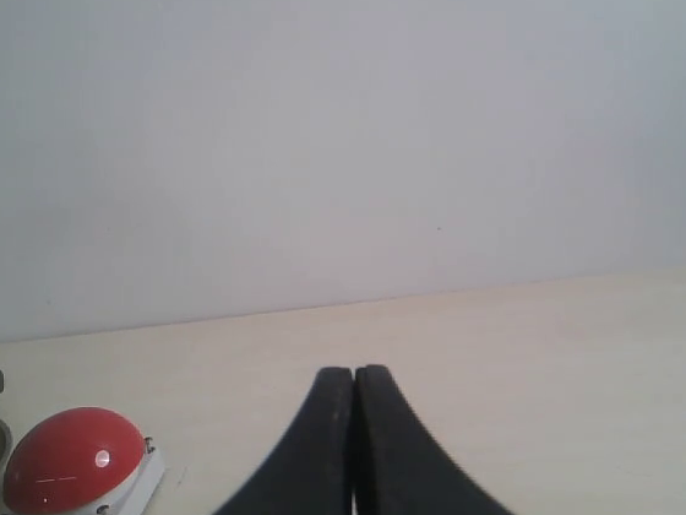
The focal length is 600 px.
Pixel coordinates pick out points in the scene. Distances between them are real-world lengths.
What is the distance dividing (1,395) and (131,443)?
0.860 feet

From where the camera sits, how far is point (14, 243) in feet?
2.226

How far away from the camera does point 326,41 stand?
0.604m

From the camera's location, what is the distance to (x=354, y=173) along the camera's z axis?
2.158 feet

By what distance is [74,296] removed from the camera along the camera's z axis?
707mm

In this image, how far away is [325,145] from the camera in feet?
2.118

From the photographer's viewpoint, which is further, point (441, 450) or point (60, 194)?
point (60, 194)

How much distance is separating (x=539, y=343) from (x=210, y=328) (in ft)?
1.181

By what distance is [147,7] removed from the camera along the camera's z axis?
58.8 cm

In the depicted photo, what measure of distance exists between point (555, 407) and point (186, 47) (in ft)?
1.573

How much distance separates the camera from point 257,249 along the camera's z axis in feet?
2.266

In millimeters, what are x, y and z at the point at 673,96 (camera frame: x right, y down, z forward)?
(348, -170, 636)

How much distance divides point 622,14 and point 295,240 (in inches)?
16.17

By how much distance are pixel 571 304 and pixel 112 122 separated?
525mm

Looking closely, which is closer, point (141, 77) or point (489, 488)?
point (489, 488)

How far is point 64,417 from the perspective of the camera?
16.74 inches

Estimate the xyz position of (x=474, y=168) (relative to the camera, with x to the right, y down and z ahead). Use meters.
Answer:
(0.145, -0.098, 0.660)

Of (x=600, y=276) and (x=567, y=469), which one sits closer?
(x=567, y=469)

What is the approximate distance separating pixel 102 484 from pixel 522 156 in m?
0.505

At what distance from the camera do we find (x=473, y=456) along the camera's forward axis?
45.3 cm

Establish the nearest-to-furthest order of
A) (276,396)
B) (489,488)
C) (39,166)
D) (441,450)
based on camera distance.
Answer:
(441,450)
(489,488)
(276,396)
(39,166)

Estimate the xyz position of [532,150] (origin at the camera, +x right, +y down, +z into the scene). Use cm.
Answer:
(20.5, -11.7, 65.4)

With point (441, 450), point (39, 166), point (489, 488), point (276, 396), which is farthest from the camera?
point (39, 166)
